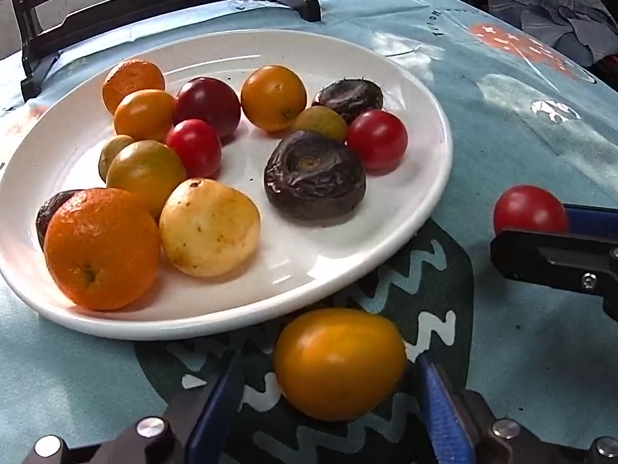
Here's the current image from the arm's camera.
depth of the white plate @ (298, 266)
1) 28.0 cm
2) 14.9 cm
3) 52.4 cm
2
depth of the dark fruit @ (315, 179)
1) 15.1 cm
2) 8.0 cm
1
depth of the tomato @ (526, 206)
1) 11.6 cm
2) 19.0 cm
1
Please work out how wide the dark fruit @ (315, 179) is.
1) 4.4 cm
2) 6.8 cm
1
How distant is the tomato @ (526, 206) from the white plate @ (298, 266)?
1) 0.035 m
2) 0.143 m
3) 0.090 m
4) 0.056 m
3
